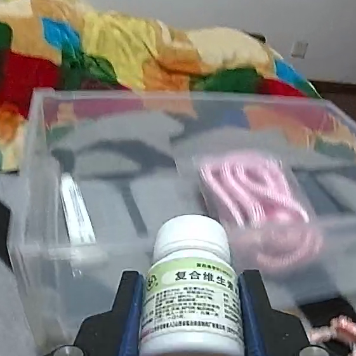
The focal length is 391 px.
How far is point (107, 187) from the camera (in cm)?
30.7
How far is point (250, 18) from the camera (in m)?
1.787
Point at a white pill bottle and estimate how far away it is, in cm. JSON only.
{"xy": [191, 308], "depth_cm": 9.5}
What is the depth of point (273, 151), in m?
0.347
